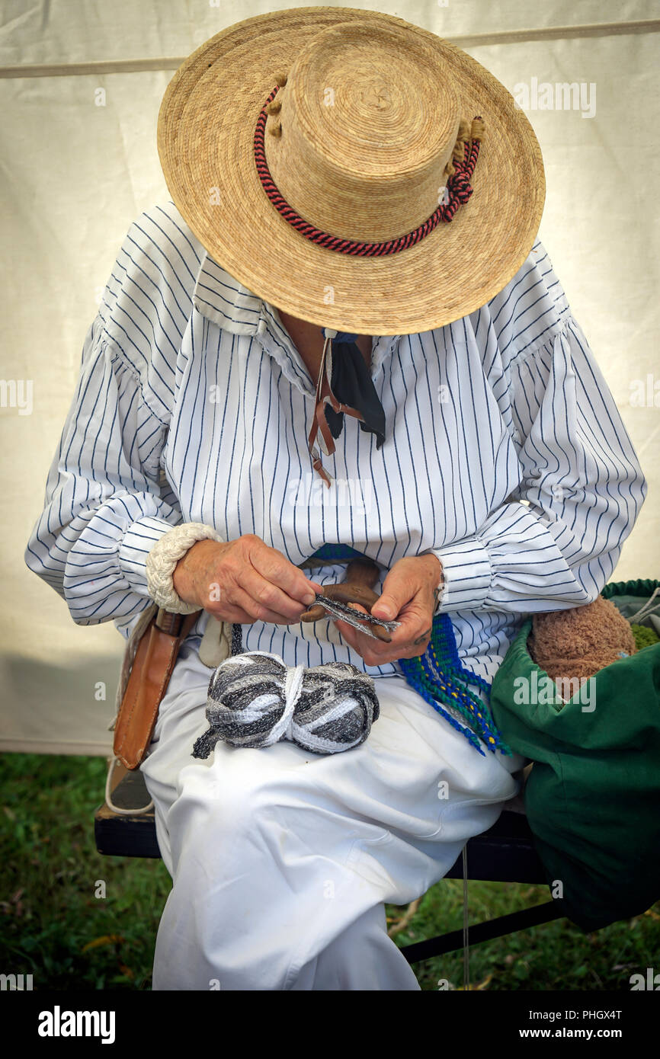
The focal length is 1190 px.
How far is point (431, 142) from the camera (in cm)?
106.5
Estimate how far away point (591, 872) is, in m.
1.200
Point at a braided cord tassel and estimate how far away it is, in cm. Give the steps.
Location: (453, 687)
Endpoints: (434, 619), (494, 752)
Span in the image = √((494 − 434)² + (752 − 619)²) = 146 px
Physical span ≈ 15.9 cm
Depth = focal length × physical span / span in the image = 1190 × 15.9 / 146 = 129.6 cm
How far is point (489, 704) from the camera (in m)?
1.304
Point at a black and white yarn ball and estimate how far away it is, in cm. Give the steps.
Location: (288, 705)
Endpoints: (208, 705), (377, 705)
Span in the image = 377 − 208 = 169 px
Physical span ≈ 16.5 cm
Depth = focal length × physical span / span in the image = 1190 × 16.5 / 169 = 116.2 cm
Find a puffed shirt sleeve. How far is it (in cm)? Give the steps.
Location: (103, 493)
Endpoints: (92, 624), (100, 319)
Span in the image = √((100 − 92)² + (624 − 319)²) = 305 px
Physical span ≈ 34.1 cm
Depth = focal length × physical span / span in the image = 1190 × 34.1 / 305 = 133.0 cm
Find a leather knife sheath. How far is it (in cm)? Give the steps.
Location: (149, 684)
Endpoints: (122, 763), (173, 614)
Span in the image = √((173 − 122)² + (763 − 614)²) = 157 px
Physical span ≈ 17.7 cm
Depth = focal length × physical span / span in the image = 1190 × 17.7 / 157 = 134.2 cm
